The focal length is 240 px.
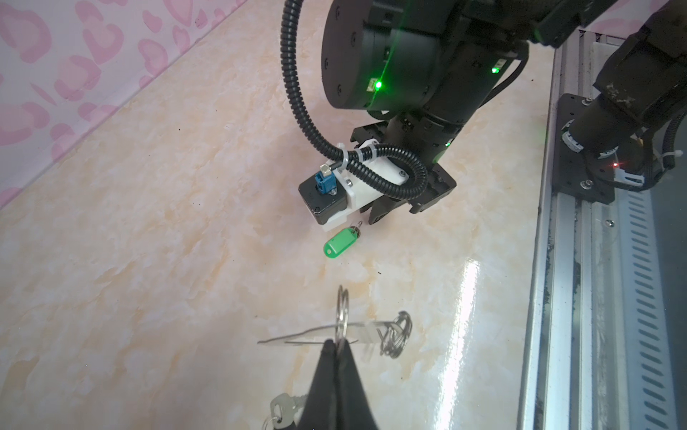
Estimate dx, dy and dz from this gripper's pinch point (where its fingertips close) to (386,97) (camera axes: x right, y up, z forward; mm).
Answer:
(34, 119, 56)

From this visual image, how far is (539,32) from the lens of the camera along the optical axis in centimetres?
12.8

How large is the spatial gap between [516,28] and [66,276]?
0.508 meters

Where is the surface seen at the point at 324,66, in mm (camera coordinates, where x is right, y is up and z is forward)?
(-7, 98, 170)

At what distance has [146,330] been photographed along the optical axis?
277 millimetres

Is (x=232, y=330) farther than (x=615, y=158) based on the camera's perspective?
No

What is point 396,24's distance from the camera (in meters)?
0.125

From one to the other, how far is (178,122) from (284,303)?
0.359 metres

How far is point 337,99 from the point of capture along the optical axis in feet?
0.517

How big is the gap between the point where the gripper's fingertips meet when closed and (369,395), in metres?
0.195

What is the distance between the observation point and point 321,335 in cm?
26.8

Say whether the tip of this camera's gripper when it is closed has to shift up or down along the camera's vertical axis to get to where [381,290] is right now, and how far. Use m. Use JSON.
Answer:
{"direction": "down", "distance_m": 0.034}

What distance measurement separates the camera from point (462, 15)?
5.03 inches

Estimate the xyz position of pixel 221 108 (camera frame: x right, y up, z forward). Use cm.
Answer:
(-20.4, 18.1, 43.8)

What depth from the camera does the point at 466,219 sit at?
12.82 inches

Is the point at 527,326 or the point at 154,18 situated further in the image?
the point at 154,18

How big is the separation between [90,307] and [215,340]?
165mm

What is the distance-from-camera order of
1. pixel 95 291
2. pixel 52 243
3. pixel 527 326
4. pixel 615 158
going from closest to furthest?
1. pixel 527 326
2. pixel 95 291
3. pixel 52 243
4. pixel 615 158

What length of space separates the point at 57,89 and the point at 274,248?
444mm

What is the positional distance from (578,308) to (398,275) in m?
0.204

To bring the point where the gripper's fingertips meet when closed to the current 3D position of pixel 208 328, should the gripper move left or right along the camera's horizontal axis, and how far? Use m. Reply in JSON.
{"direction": "left", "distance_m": 0.143}

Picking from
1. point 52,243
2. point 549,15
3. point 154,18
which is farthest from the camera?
point 154,18

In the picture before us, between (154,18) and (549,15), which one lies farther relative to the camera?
(154,18)

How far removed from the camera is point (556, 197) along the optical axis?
1.109 ft

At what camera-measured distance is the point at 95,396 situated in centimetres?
25.0

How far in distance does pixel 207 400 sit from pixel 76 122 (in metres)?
0.497

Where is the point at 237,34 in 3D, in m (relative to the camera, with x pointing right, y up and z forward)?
(-0.219, 0.382, 0.544)
